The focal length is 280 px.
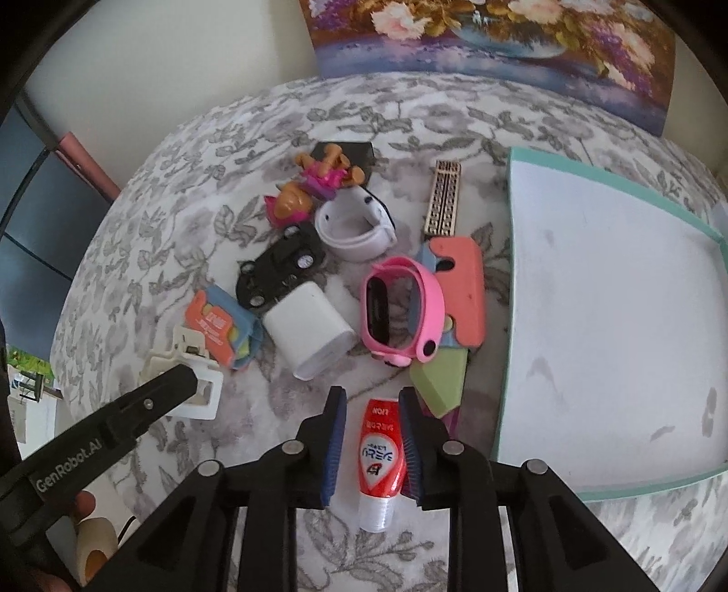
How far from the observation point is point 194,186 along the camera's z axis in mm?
296

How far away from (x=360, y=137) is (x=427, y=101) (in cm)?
10.7

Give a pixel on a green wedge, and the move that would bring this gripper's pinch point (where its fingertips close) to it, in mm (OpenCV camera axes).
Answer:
(442,380), offset (35, -7, 4)

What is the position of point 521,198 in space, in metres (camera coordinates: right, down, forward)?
(0.119, -0.095, 0.179)

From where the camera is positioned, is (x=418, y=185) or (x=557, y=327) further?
(x=418, y=185)

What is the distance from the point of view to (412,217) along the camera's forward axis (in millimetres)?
195

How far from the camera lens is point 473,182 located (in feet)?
0.644

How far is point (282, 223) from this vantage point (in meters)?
0.197

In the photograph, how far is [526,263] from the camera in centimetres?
16.2

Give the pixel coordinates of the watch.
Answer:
(401,314)

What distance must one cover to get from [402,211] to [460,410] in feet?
0.477

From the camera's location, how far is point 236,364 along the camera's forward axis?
0.590ft

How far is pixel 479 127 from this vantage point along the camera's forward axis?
221mm

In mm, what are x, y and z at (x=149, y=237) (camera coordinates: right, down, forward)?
(-303, -114, 285)

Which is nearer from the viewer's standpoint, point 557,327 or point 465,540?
point 465,540

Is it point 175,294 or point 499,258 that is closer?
point 499,258

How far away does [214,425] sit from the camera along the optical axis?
171 mm

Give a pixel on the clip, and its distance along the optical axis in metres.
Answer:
(214, 392), 0.150 metres

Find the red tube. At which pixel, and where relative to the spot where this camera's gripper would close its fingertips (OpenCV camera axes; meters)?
(380, 451), offset (0.004, 0.023, -0.011)

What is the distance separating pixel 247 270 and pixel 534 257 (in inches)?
7.98
